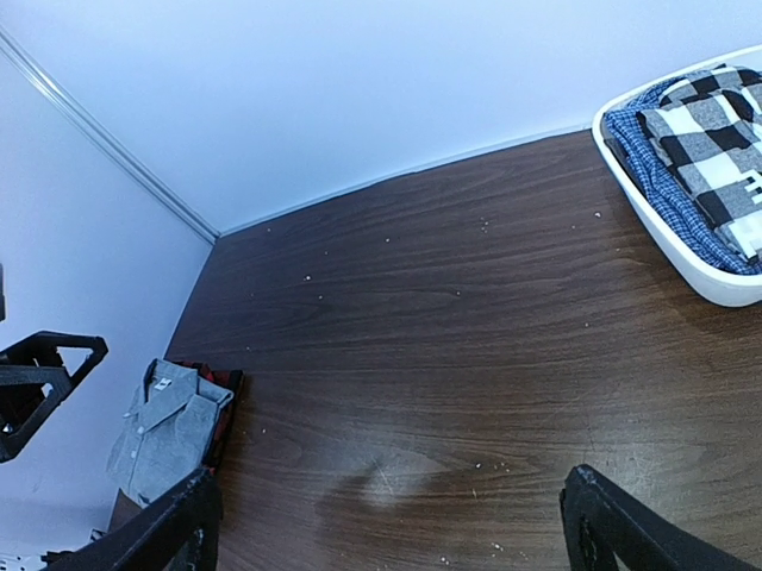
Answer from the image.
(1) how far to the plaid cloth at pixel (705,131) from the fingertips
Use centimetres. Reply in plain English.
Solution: The gap between the jaw tips and the plaid cloth at pixel (705,131) is about 43.0 cm.
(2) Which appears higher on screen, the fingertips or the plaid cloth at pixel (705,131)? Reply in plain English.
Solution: In the image, the plaid cloth at pixel (705,131) appears higher than the fingertips.
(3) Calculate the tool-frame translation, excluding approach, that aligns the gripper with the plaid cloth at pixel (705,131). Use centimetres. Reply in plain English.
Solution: To line the gripper up with the plaid cloth at pixel (705,131) in its own frame, it should move 31.6 cm right and 10.7 cm up.
